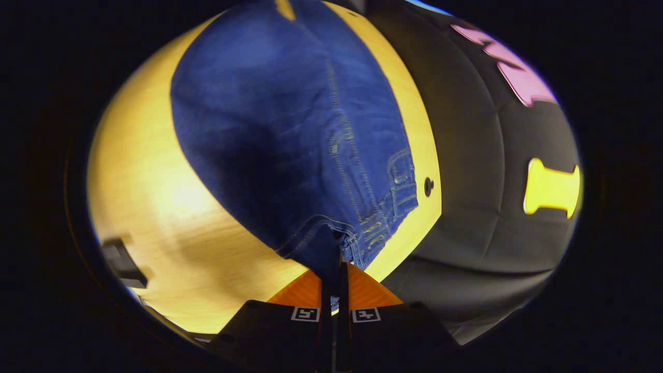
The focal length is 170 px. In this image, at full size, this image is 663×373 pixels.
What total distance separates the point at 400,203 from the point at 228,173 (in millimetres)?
251

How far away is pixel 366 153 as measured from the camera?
0.666ft

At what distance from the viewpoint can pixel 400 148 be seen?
27.0 cm

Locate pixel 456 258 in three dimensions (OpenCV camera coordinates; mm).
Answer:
(494, 308, 470)

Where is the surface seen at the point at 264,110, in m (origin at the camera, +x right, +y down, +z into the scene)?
(-0.061, -0.082, 0.124)

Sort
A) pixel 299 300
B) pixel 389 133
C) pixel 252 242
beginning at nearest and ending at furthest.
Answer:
pixel 299 300 → pixel 252 242 → pixel 389 133

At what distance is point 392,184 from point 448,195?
1.189 feet

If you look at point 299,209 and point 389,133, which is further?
point 389,133

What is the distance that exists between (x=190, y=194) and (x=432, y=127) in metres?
0.571

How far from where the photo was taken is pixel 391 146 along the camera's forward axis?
0.826 feet

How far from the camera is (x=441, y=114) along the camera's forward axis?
0.358m

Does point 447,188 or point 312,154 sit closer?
point 312,154

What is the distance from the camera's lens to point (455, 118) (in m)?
0.325

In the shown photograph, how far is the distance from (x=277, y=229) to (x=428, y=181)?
1.320 ft

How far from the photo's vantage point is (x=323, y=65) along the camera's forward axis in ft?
0.497

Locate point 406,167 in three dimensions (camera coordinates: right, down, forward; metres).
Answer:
(0.139, -0.050, 0.285)

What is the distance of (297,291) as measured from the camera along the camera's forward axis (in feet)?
0.274

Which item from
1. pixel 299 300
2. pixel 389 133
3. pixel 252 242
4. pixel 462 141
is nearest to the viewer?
pixel 299 300

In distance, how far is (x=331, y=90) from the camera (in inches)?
6.40

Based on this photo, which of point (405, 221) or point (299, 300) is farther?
point (405, 221)

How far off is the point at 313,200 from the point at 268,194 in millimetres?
44

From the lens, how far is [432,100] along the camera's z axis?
0.357m

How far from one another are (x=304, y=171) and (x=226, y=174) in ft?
0.234
